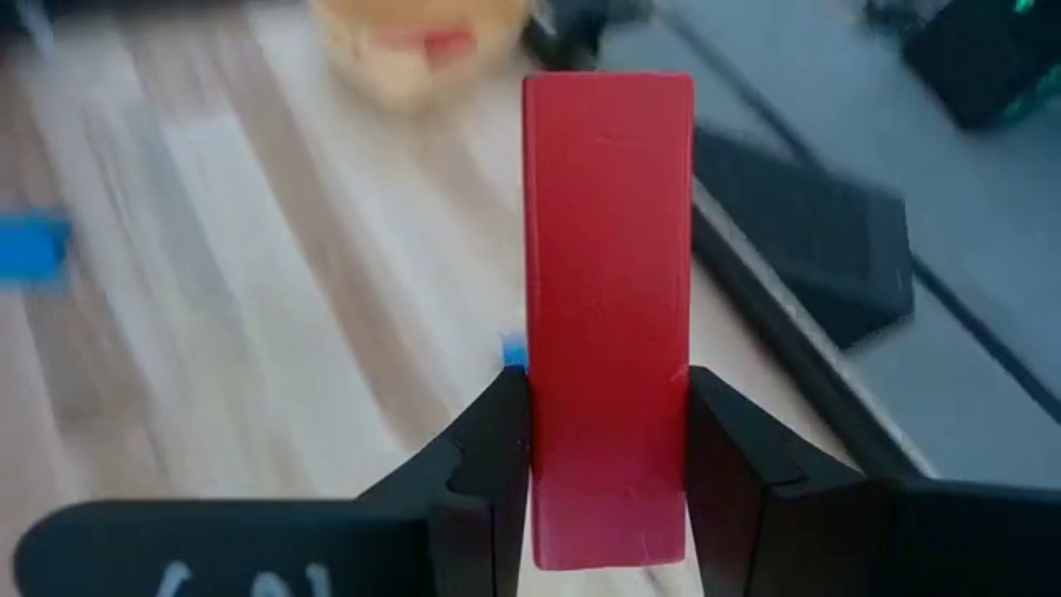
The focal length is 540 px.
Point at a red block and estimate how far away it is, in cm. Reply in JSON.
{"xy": [605, 121], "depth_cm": 9.4}
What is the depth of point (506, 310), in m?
0.316
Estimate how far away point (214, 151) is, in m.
0.323
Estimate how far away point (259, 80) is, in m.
0.355
